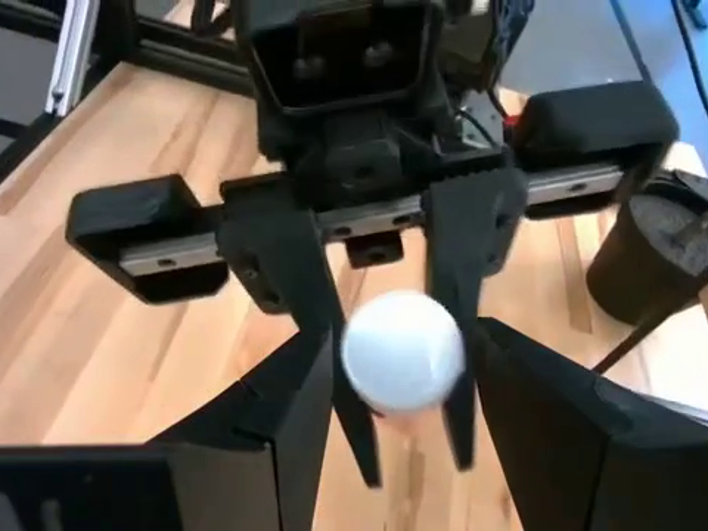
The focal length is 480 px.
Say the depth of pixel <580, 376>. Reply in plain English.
The distance from the camera to pixel <580, 376> is 8 cm.
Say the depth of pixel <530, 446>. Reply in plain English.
The distance from the camera to pixel <530, 446> is 8 cm.
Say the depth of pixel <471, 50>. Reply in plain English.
The distance from the camera to pixel <471, 50> is 45 cm.
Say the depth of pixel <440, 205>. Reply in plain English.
The distance from the camera to pixel <440, 205> is 14 cm.
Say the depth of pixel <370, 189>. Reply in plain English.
The distance from the camera to pixel <370, 189> is 15 cm.
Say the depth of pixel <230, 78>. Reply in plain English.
The distance from the camera to pixel <230, 78> is 54 cm.
